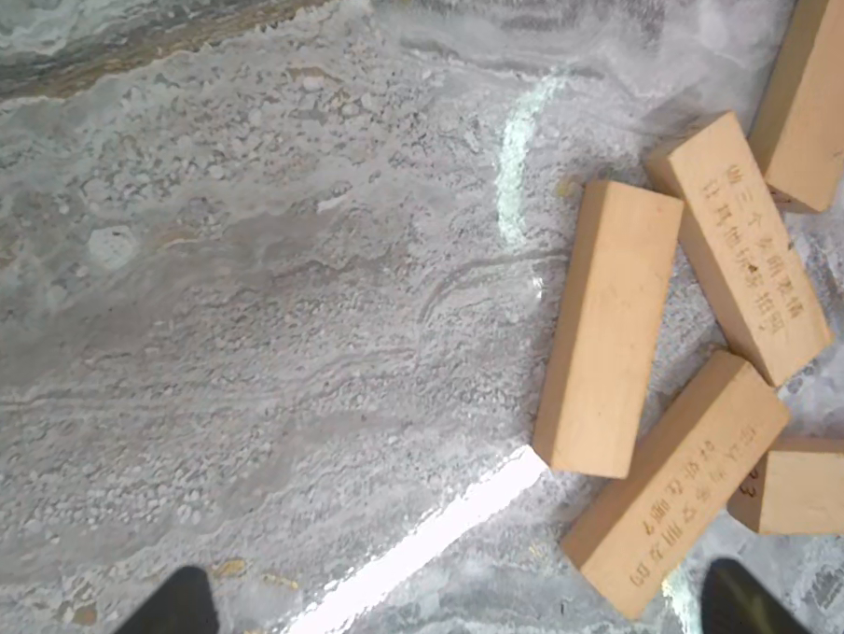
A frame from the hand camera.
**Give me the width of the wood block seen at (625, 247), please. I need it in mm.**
approx. 28 mm

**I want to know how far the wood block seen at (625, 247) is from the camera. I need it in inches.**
approx. 7 in

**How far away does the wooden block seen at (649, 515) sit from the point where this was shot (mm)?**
approx. 178 mm

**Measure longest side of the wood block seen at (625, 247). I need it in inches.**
approx. 3 in

